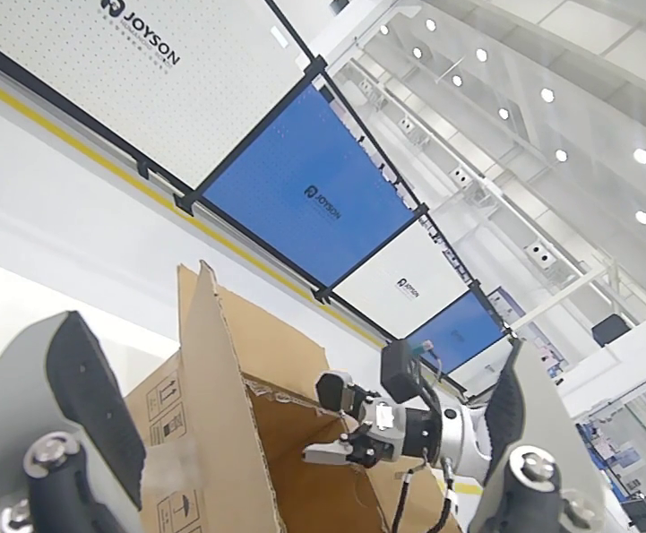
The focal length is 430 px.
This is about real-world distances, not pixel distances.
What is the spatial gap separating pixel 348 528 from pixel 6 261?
4.573ft

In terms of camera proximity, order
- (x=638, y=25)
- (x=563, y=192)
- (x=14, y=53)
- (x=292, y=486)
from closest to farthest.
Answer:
(x=292, y=486) < (x=14, y=53) < (x=638, y=25) < (x=563, y=192)

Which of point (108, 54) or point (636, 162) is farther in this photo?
point (636, 162)

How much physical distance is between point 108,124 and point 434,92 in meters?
6.551

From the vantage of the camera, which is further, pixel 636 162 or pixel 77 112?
pixel 636 162

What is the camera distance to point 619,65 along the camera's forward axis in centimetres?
510.2

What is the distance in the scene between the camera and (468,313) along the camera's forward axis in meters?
4.398

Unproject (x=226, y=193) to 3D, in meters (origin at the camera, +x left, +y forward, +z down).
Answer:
(0.620, 2.799, -0.465)

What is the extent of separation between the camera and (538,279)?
658.2 centimetres

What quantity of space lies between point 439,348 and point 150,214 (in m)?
3.377

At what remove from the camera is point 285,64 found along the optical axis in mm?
2437

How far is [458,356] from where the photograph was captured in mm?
4817

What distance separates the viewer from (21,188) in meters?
1.641

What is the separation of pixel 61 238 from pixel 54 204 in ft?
0.666

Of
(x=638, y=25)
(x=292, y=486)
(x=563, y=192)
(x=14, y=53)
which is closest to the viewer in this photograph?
(x=292, y=486)

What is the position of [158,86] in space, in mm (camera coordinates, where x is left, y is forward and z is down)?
(856, 2282, -933)

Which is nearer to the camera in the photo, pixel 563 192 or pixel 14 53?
pixel 14 53

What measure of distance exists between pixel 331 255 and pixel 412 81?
17.954 ft

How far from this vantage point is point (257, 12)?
7.365ft

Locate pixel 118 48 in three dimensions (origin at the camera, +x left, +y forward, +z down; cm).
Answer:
(99.0, 212.2, -105.3)

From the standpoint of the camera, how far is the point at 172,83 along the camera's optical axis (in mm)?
2296

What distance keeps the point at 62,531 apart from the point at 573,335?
23.699 feet

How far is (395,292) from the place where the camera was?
387.9 centimetres
